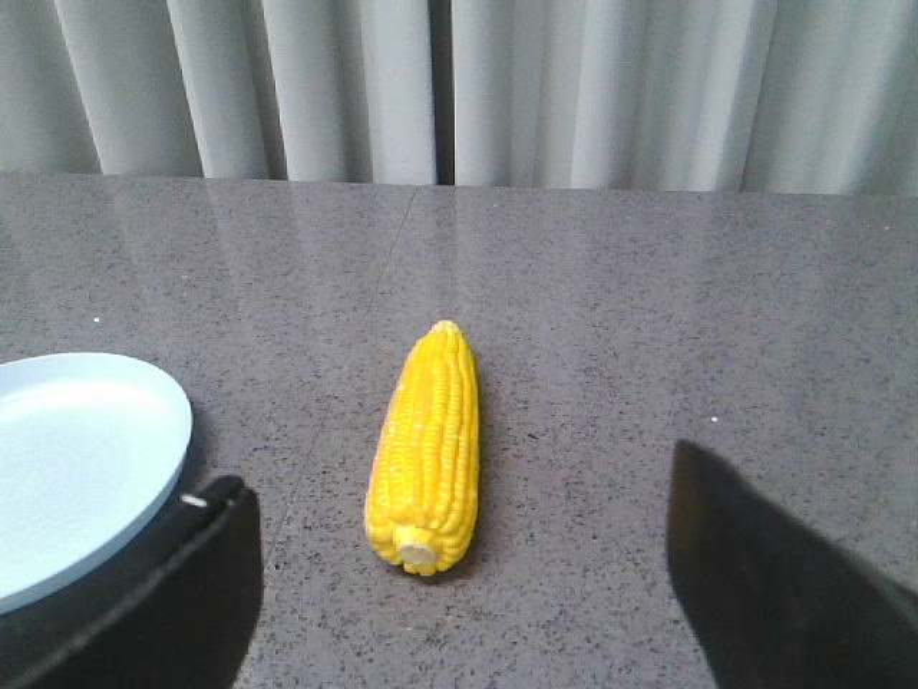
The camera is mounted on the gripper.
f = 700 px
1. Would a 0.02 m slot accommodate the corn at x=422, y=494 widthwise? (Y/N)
N
